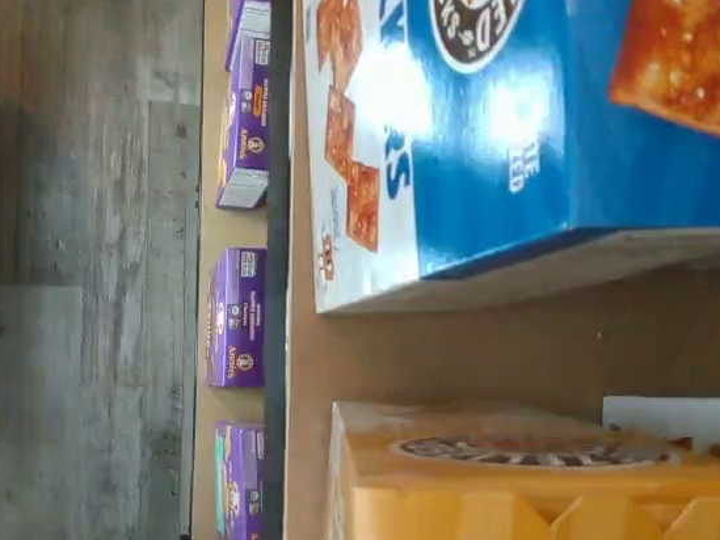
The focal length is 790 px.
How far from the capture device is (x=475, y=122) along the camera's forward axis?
0.571ft

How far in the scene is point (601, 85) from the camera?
0.135 m

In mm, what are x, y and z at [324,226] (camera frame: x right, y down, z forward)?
(-14, -17, 311)

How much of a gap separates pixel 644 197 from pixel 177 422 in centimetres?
94.4

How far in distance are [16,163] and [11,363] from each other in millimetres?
251

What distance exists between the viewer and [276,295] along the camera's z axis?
14.58 inches

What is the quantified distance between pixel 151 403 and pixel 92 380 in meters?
0.077

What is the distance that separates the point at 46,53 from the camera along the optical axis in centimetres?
103.4

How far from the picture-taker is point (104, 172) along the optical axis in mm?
1031

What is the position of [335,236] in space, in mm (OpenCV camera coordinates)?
(-9, -13, 297)

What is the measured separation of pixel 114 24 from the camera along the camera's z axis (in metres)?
1.063

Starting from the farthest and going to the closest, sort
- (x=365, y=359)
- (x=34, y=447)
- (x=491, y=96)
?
(x=34, y=447) → (x=365, y=359) → (x=491, y=96)

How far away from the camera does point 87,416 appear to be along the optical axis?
98.3 cm

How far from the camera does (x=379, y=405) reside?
330 millimetres

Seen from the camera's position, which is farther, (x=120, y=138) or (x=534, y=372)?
(x=120, y=138)

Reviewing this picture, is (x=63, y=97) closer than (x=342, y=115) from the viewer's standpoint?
No

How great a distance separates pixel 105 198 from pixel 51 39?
0.708ft

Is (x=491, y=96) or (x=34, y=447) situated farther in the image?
(x=34, y=447)

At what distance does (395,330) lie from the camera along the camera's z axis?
0.343 meters

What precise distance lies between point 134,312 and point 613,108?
945mm

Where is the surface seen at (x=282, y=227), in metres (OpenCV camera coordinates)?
(-0.036, -0.020, 0.368)

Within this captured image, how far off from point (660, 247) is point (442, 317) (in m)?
0.190

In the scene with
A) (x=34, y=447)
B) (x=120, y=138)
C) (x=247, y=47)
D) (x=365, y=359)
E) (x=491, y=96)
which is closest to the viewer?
(x=491, y=96)
